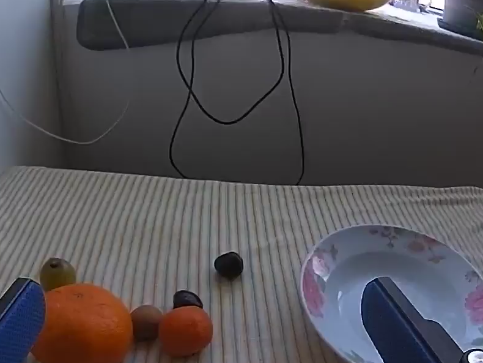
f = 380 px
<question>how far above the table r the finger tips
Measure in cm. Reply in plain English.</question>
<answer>The drop is 14.8 cm.</answer>
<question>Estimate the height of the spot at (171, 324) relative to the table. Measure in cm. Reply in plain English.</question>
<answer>It's 3.0 cm up.</answer>
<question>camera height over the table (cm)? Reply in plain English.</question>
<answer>The camera is at 24.5 cm.</answer>
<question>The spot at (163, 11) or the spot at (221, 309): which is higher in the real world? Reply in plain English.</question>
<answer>The spot at (163, 11) is higher.</answer>
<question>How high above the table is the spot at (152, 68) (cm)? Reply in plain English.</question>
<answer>It's 8.4 cm up.</answer>
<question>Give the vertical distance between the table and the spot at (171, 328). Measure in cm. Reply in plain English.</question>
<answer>It's 2.8 cm up.</answer>
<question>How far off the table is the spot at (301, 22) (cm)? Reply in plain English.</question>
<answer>Its height is 16.9 cm.</answer>
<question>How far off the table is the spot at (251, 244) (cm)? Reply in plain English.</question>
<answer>Its height is 0.0 cm.</answer>
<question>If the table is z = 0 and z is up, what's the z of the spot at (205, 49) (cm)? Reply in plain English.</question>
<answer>Its height is 11.7 cm.</answer>
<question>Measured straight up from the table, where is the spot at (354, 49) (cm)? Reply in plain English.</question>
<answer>It's 13.6 cm up.</answer>
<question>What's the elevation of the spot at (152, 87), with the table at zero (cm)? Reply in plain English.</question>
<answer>It's 5.2 cm up.</answer>
